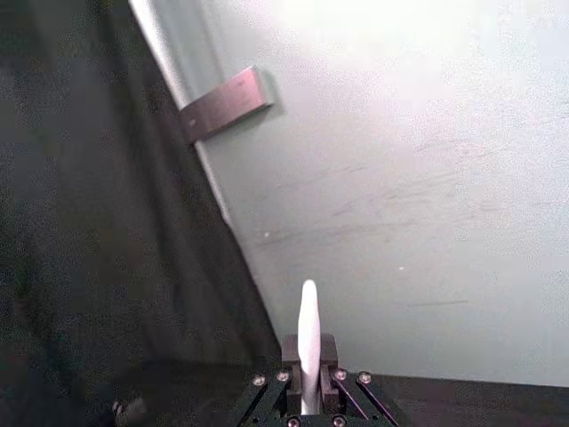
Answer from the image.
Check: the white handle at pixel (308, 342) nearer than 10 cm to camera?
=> no
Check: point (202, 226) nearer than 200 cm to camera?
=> yes
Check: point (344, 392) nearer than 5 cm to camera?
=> no
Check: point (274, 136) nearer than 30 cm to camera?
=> no
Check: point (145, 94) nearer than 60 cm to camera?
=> no
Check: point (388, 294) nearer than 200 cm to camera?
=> yes
